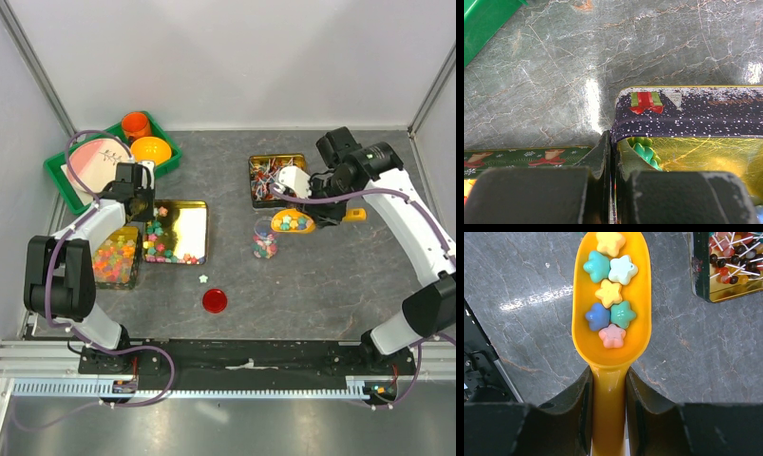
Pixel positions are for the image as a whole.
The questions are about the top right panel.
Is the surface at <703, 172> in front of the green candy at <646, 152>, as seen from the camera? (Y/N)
Y
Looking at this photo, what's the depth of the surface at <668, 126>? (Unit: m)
0.094 m
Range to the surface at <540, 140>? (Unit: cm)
20.7 cm
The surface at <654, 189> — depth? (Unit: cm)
3.1 cm
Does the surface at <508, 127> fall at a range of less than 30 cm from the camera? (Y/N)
Y
